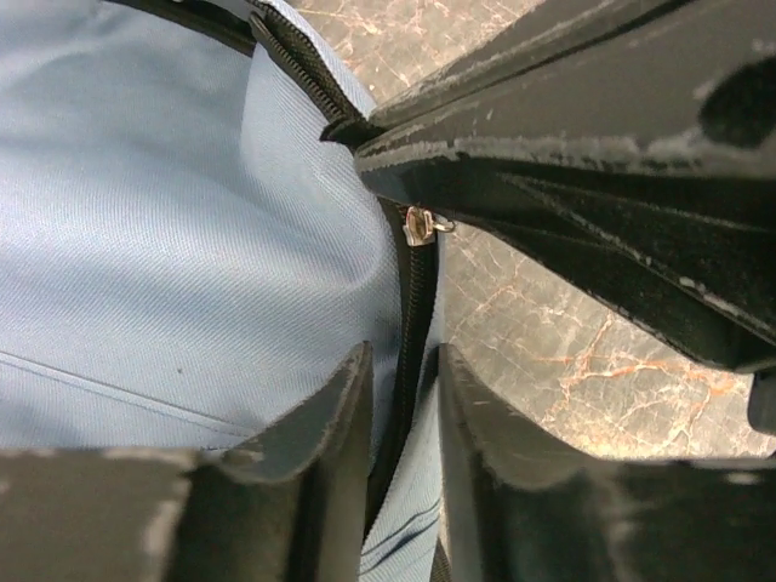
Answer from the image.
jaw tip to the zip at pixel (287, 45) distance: 9.0 centimeters
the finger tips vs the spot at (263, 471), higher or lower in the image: higher
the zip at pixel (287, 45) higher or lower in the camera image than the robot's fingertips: higher
